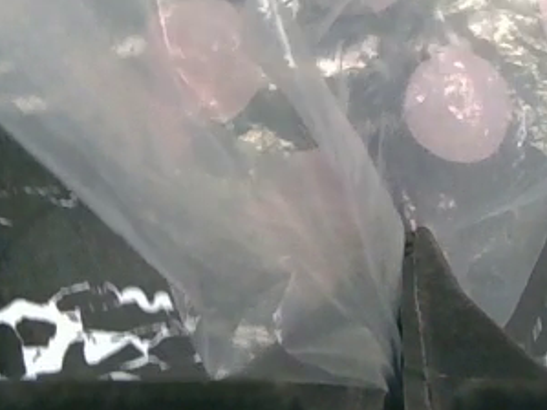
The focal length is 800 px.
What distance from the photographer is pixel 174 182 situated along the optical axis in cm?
20.8

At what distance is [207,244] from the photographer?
211mm

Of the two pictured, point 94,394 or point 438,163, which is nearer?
point 94,394

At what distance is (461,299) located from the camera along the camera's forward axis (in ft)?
0.348

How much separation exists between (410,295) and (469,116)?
89mm

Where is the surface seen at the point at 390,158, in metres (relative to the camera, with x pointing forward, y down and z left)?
(0.193, -0.012, -0.029)

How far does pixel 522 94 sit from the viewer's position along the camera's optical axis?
0.599ft

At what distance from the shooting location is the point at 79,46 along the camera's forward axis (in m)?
0.200

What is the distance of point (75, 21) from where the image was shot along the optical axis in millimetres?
198

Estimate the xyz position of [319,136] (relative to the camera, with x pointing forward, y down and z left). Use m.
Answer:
(0.195, -0.017, -0.012)

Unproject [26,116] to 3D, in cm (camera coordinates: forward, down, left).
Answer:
(20.6, -2.2, 5.9)

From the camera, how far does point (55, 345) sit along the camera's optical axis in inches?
8.87

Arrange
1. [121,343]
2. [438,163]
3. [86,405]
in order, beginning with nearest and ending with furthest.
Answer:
[86,405] → [438,163] → [121,343]

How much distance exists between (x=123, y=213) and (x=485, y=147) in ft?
0.306

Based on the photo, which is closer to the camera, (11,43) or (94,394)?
(94,394)

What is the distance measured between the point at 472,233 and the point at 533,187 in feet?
0.063

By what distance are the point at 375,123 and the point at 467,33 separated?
1.21 inches

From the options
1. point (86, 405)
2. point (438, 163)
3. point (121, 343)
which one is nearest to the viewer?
point (86, 405)

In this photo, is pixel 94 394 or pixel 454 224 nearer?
pixel 94 394

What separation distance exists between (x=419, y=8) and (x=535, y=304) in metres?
0.084

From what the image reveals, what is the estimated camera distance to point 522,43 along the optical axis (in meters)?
0.179

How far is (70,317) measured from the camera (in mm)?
222

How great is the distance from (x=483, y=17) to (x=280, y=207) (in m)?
0.069
